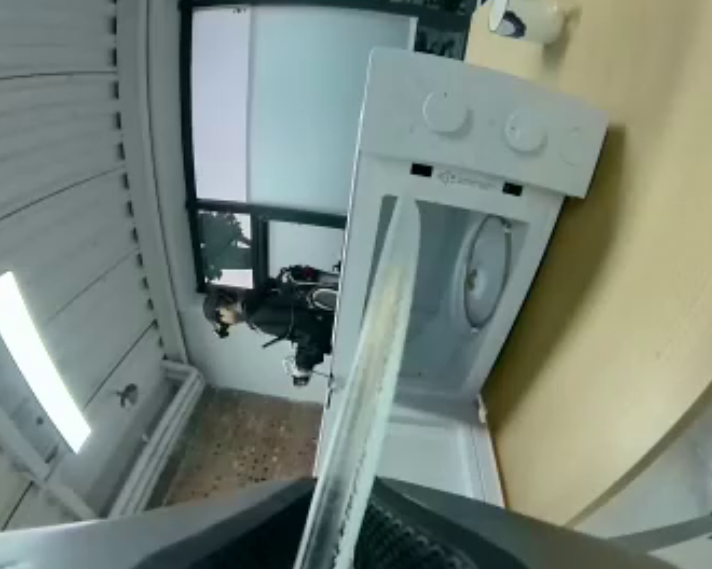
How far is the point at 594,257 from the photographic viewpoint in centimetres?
29.5

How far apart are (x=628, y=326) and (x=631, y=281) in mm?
40

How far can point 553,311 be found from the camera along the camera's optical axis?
0.359 metres

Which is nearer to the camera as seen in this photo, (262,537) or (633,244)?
(262,537)

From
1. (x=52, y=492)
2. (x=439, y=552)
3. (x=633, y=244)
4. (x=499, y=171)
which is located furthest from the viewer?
(x=52, y=492)

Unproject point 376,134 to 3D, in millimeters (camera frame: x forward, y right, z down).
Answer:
(298, 20, -141)

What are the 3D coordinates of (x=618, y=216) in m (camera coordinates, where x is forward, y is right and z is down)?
(0.263, 0.245, -0.070)

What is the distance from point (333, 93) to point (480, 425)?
2513 millimetres

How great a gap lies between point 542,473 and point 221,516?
0.380m

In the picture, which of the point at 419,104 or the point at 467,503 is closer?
the point at 467,503

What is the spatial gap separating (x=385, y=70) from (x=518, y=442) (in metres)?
0.450

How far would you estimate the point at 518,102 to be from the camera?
26.9cm

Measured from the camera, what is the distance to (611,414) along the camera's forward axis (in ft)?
0.766

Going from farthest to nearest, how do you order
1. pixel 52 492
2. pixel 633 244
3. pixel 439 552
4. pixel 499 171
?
pixel 52 492
pixel 499 171
pixel 633 244
pixel 439 552

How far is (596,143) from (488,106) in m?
0.117

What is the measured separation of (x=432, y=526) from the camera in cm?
6.8

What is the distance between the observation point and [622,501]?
191 mm

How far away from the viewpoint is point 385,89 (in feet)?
0.904

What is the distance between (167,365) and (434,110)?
3529 mm

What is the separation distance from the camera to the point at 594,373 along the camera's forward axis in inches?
10.64

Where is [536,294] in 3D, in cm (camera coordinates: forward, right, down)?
(40.2, 23.7, 0.8)

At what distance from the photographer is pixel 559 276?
13.92 inches
